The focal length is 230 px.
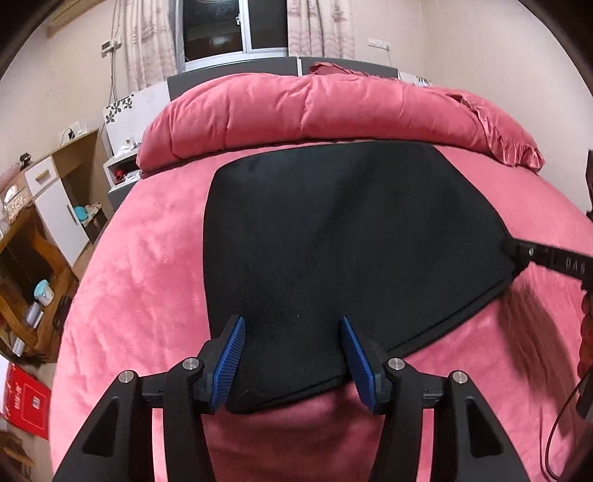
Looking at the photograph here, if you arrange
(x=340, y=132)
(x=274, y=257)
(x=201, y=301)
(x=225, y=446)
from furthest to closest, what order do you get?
(x=340, y=132) > (x=201, y=301) > (x=274, y=257) > (x=225, y=446)

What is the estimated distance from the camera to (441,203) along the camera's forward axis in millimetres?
165

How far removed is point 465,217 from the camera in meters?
0.157

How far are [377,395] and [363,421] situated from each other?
0.225ft

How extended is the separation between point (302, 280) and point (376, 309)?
5.1cm

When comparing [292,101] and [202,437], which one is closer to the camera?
[202,437]

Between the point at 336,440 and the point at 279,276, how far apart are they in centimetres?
11.1

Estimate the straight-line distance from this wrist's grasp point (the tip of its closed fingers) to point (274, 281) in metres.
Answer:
0.028

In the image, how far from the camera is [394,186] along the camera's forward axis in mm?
173

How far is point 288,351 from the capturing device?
0.123 meters

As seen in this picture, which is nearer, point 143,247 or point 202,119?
point 143,247

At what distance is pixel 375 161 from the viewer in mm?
188

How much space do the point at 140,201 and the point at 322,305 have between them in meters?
0.424

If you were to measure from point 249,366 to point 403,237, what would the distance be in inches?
5.34

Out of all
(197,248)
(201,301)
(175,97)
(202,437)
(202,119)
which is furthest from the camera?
(175,97)

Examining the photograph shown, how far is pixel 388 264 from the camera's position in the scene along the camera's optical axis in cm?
14.6

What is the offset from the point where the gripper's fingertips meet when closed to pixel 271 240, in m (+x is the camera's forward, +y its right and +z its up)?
(0.032, -0.014, 0.047)

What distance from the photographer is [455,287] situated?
0.437ft

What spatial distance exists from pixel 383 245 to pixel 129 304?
0.795ft

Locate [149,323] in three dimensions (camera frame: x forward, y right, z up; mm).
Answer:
(170, -128, -59)

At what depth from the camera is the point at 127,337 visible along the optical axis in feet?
0.523

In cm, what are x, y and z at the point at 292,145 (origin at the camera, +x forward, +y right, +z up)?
(50.2, 0.4, 27.3)

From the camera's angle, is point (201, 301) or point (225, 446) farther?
point (201, 301)

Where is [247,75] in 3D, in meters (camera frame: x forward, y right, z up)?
(0.503, -0.130, 0.542)

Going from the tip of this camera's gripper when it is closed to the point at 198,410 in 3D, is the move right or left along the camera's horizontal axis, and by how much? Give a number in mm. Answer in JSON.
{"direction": "left", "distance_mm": 30}

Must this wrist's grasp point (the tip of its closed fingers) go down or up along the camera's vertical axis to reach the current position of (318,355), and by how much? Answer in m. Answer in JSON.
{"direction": "down", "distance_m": 0.021}

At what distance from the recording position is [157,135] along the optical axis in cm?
41.6
